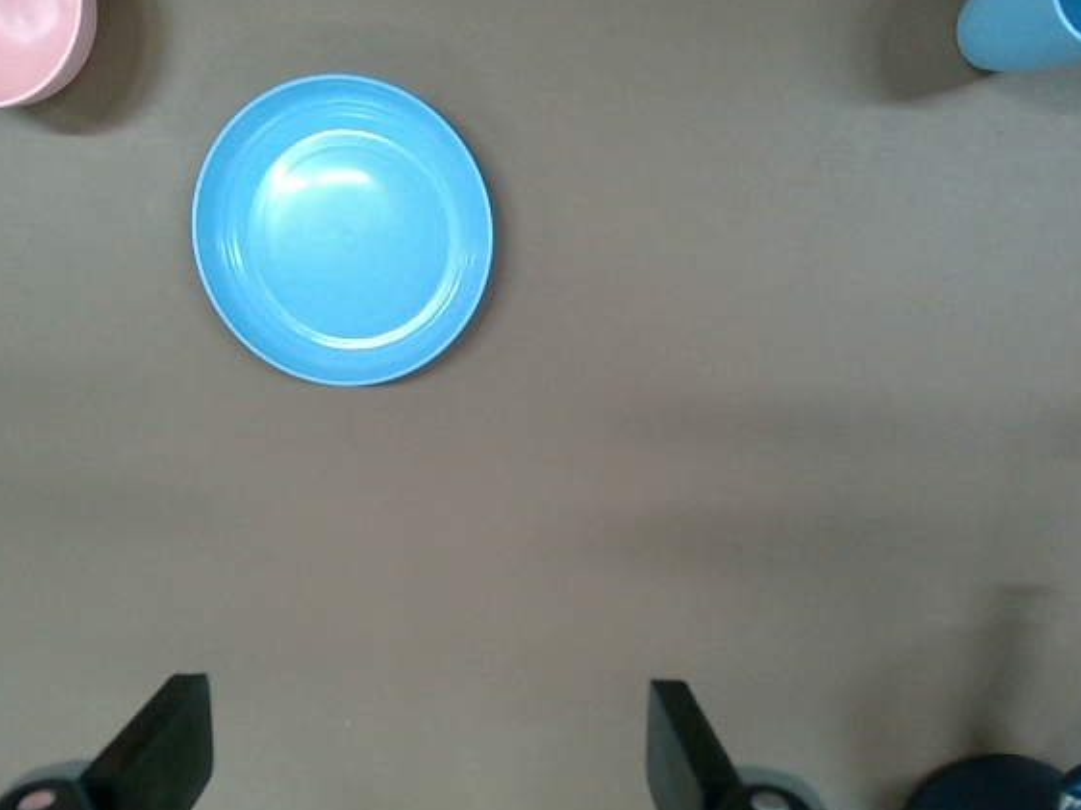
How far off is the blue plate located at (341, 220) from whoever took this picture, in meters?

0.505 meters.

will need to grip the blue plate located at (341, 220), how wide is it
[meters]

0.198 meters.

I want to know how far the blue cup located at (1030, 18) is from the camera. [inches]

15.8 inches.

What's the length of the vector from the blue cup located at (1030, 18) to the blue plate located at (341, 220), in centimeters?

41.6 centimeters.

